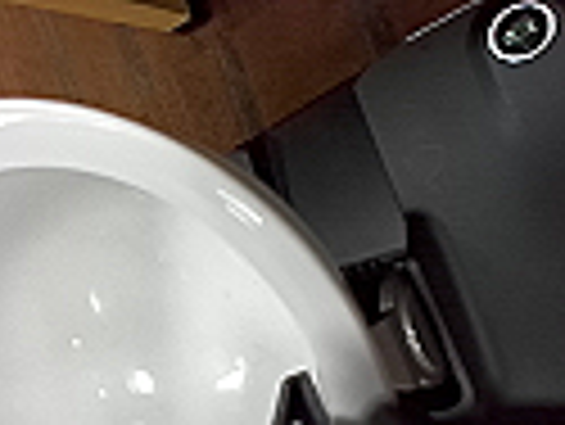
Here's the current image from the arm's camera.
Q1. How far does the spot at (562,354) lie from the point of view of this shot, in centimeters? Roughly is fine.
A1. approximately 40cm

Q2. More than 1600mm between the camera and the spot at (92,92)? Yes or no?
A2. no

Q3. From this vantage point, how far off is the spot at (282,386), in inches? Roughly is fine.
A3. approximately 5in

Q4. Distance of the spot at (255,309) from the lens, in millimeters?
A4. approximately 153mm

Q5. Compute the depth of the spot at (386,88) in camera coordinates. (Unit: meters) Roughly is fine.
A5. approximately 0.47m

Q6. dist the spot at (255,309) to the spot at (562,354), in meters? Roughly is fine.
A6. approximately 0.39m

